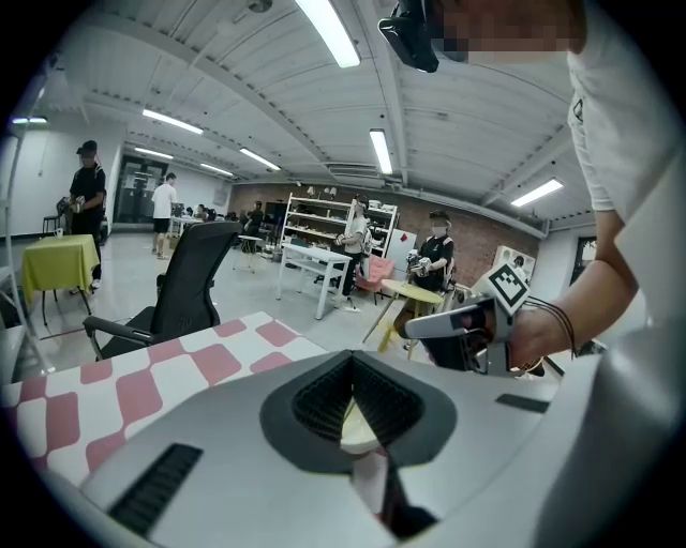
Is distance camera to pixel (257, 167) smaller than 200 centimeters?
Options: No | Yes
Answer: No
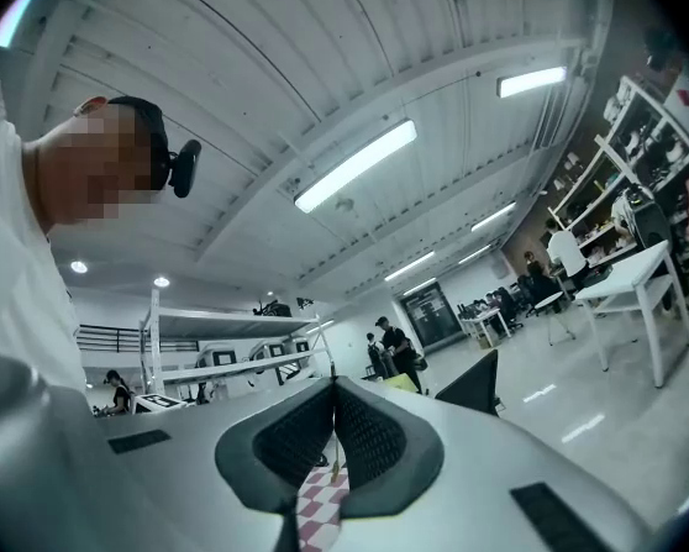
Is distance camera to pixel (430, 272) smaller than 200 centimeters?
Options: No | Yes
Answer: No
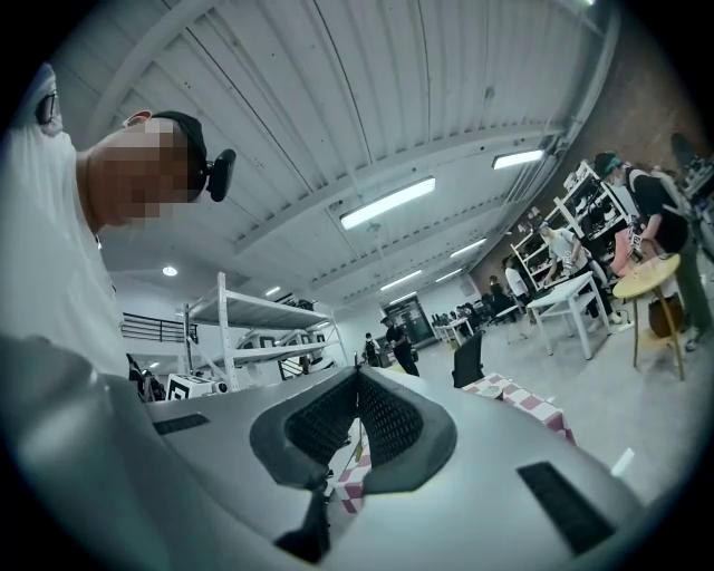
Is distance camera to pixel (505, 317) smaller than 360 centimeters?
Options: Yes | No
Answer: No
